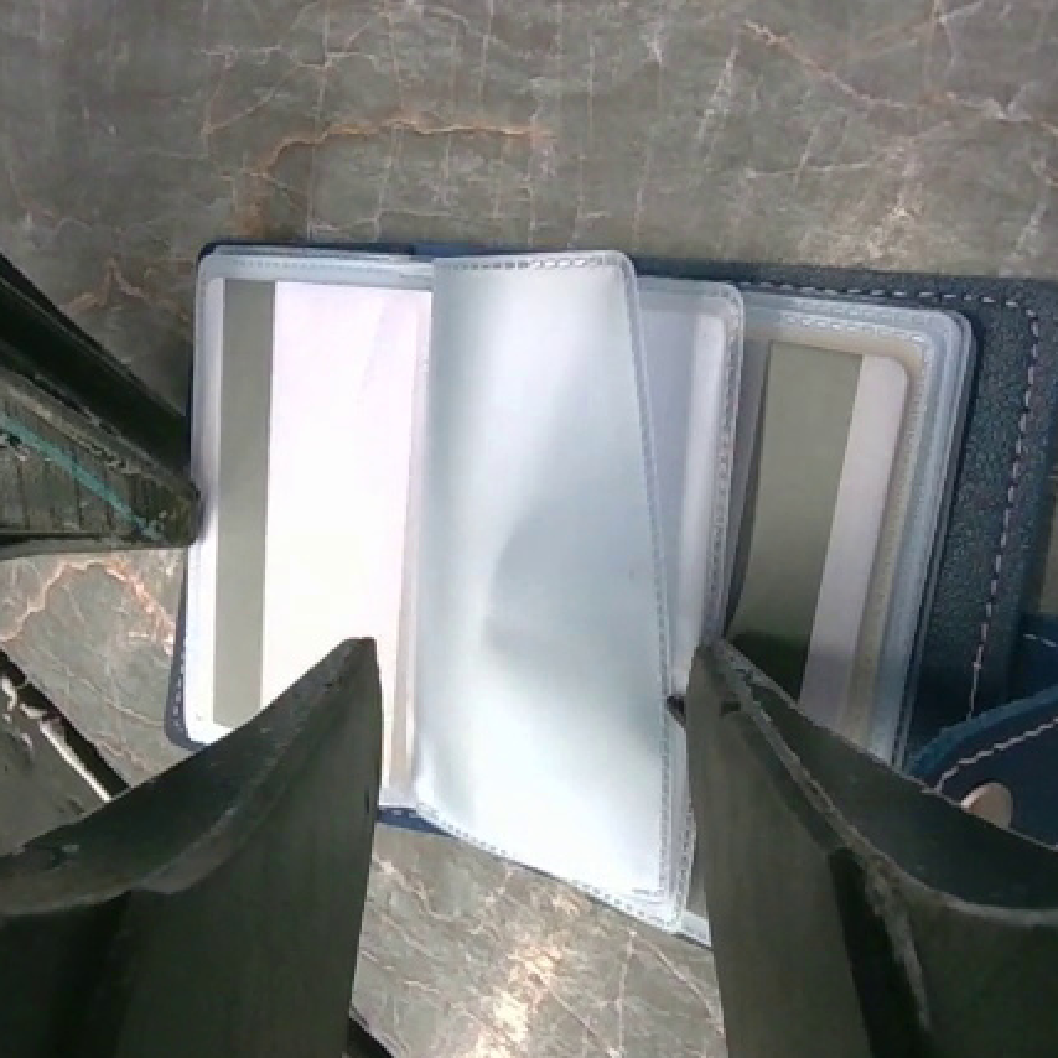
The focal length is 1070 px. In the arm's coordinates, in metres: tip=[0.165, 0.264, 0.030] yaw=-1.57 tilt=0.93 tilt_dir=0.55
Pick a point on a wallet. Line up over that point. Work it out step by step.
Wallet: pixel (566, 462)
Where the gripper would land: (582, 640)
Error right in the image ≈ -0.002 m
Error up in the image ≈ 0.027 m
Image right, in the arm's axes = (cos(yaw), sin(yaw)) = (cos(-1.57), sin(-1.57)) = (0.001, -1.000)
Image up, in the arm's axes = (-sin(yaw), cos(yaw)) = (1.000, 0.001)
Move = error right × image right + error up × image up = -0.002 × (0.001, -1.000) + 0.027 × (1.000, 0.001) = (0.027, 0.002) m
Target = tip + move = (0.165, 0.264) + (0.027, 0.002) = (0.192, 0.266) m
Distance to move = √(0.027² + 0.002²) = 0.027 m
Lined up already (within 0.02 m)? 0.027 ≥ 0.02, so no
